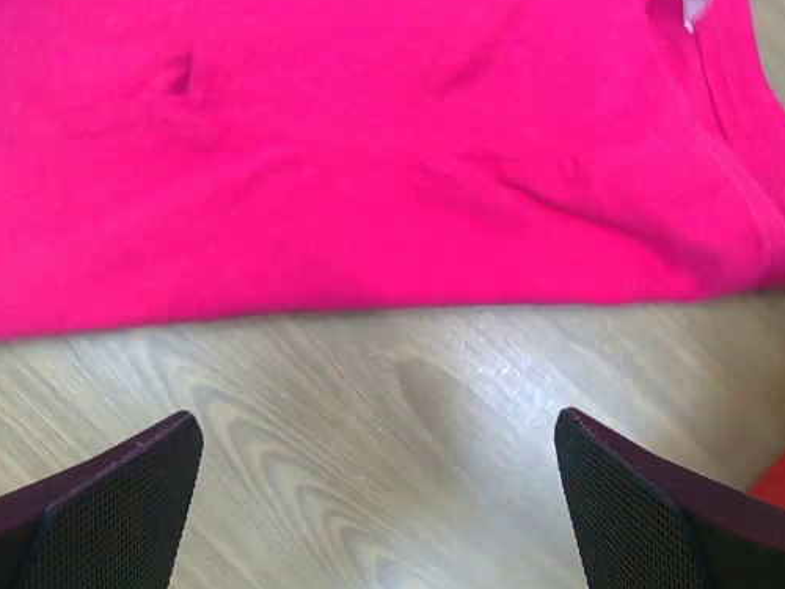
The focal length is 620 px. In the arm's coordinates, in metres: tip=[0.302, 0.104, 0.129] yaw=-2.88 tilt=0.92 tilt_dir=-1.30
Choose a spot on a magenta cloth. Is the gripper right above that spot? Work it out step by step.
Magenta cloth: at (134, 143)
Spot straight below the gripper: (386, 403)
Gap right in the picture: about -0.107 m
Gap up in the picture: about 0.112 m
Picture right, in the arm's axes = (cos(yaw), sin(yaw)) = (cos(-2.88), sin(-2.88)) = (-0.966, -0.259)
Picture up, in the arm's axes = (-sin(yaw), cos(yaw)) = (0.259, -0.966)
Move = gap right * picture right + gap up * picture up = -0.107 * (-0.966, -0.259) + 0.112 * (0.259, -0.966) = (0.132, -0.080) m
Target = tip + move = (0.302, 0.104) + (0.132, -0.080) = (0.434, 0.024) m
Distance to move = sqrt(0.132^2 + (-0.080)^2) = 0.154 m
Lined up (within 0.02 m)? 0.154 >= 0.02, so no
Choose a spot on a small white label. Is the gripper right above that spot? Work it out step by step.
Small white label: at (693, 10)
Spot straight below the gripper: (386, 403)
Gap right in the picture: about 0.131 m
Gap up in the picture: about 0.165 m
Picture right, in the arm's axes = (cos(yaw), sin(yaw)) = (cos(-2.88), sin(-2.88)) = (-0.966, -0.259)
Picture up, in the arm's axes = (-sin(yaw), cos(yaw)) = (0.259, -0.966)
Move = gap right * picture right + gap up * picture up = 0.131 * (-0.966, -0.259) + 0.165 * (0.259, -0.966) = (-0.084, -0.193) m
Target = tip + move = (0.302, 0.104) + (-0.084, -0.193) = (0.218, -0.089) m
Distance to move = sqrt((-0.084)^2 + (-0.193)^2) = 0.210 m
Lined up (within 0.02 m)? 0.210 >= 0.02, so no
